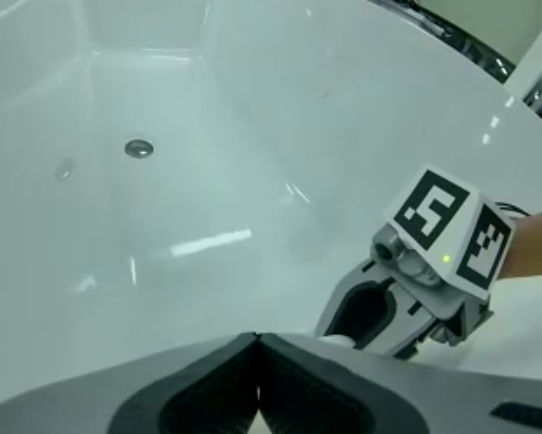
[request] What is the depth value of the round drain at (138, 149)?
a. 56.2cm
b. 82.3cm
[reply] a
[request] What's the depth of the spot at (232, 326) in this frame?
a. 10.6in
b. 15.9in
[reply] b
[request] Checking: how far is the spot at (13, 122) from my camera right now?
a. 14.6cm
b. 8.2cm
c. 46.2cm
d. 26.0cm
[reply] c
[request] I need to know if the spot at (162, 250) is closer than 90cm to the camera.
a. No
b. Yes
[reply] b
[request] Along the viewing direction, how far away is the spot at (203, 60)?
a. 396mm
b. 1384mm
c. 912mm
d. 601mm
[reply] c
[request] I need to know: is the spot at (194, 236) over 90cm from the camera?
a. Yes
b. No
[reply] b
